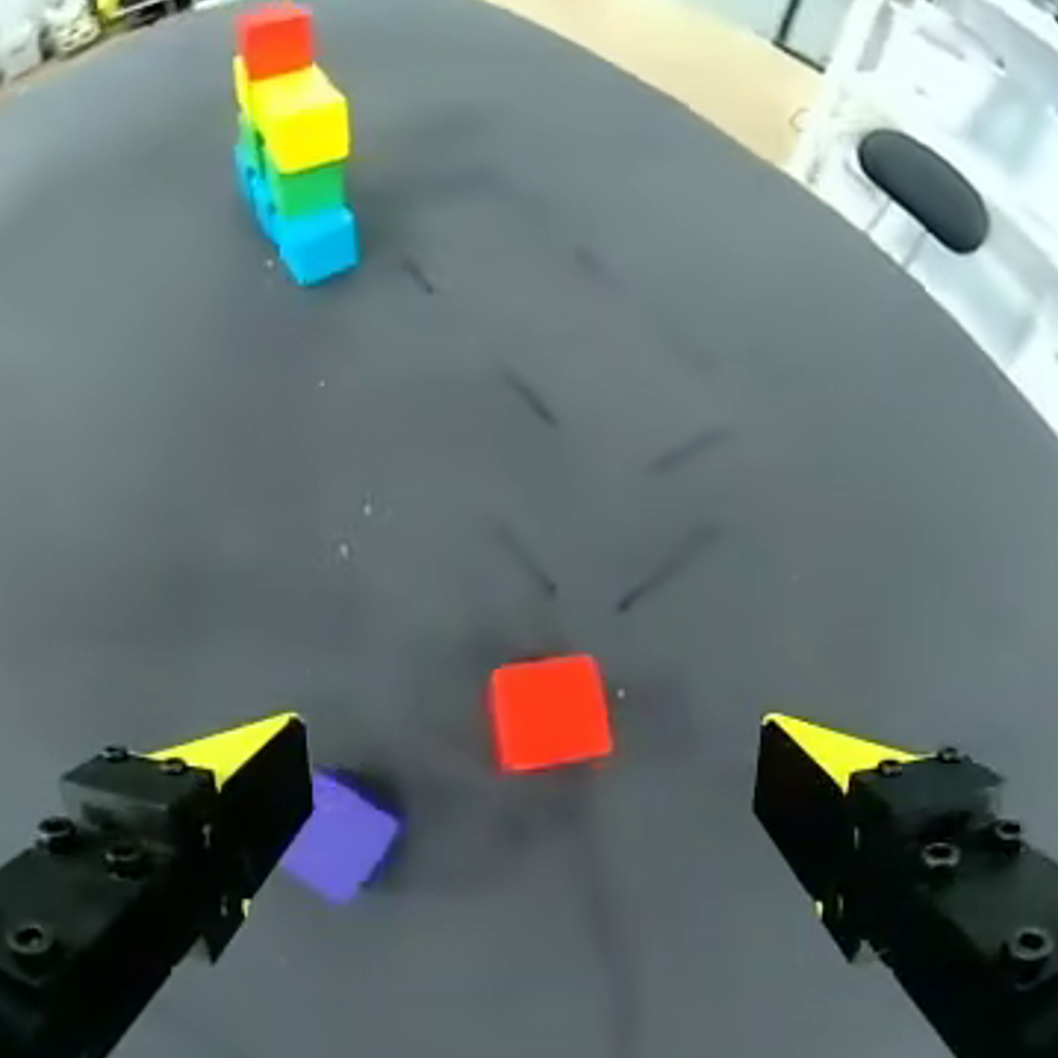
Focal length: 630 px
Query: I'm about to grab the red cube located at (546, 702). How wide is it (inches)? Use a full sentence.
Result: The breadth of the red cube located at (546, 702) is about 1.2 inches.
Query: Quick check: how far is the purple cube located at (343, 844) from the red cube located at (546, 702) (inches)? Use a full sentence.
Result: From the purple cube located at (343, 844) to the red cube located at (546, 702) it is 2.7 inches.
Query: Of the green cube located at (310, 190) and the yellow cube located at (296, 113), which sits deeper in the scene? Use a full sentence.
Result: Comparing the yellow cube located at (296, 113) and the green cube located at (310, 190), the more distant object is the green cube.
